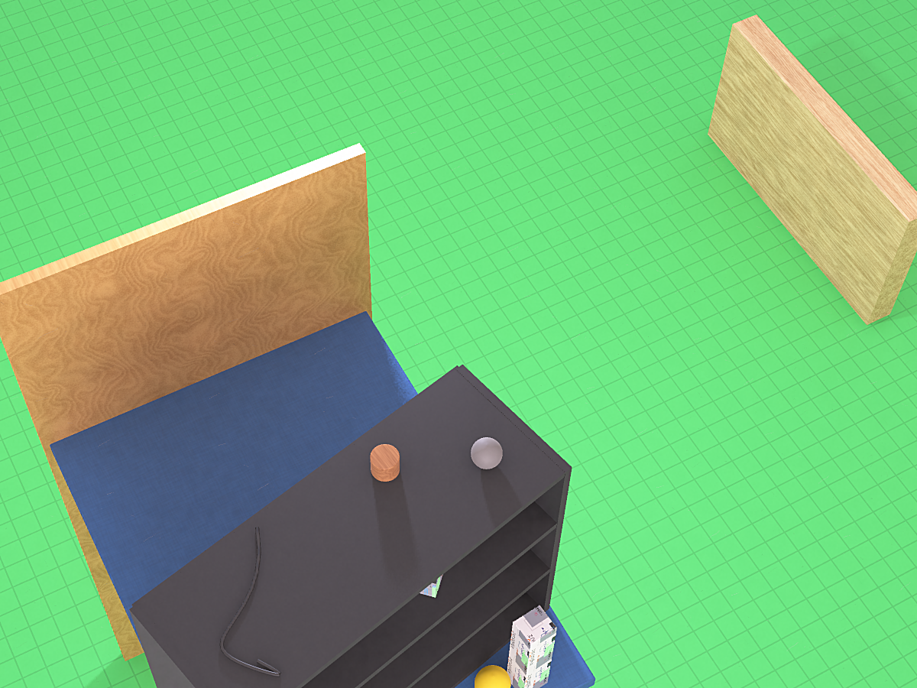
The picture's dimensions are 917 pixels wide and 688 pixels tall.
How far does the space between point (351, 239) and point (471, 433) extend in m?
0.558

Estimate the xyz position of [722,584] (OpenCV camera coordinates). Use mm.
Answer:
(552, 502, 3298)

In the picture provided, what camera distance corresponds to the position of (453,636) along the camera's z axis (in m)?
2.151

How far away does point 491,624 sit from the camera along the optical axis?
2308 millimetres

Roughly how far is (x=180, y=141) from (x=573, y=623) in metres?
1.597

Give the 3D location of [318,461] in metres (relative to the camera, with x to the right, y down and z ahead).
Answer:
(-0.220, 0.184, 2.473)

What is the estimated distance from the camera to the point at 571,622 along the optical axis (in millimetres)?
3242

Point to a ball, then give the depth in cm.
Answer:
(486, 452), 195.8 cm

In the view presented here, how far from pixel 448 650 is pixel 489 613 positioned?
79 millimetres

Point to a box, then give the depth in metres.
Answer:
(531, 649), 2.118 metres

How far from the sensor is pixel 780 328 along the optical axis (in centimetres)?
367.2

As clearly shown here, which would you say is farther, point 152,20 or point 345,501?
point 152,20

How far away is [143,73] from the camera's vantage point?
13.401 ft

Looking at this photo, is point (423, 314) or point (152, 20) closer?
point (423, 314)

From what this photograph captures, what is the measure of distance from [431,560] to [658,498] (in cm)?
156.8

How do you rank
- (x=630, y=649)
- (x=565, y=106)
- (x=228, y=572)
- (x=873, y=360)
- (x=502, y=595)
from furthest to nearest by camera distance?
(x=565, y=106)
(x=873, y=360)
(x=630, y=649)
(x=502, y=595)
(x=228, y=572)

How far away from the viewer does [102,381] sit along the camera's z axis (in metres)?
2.422

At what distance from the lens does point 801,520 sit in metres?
3.388

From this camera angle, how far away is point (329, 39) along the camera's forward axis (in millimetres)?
4169
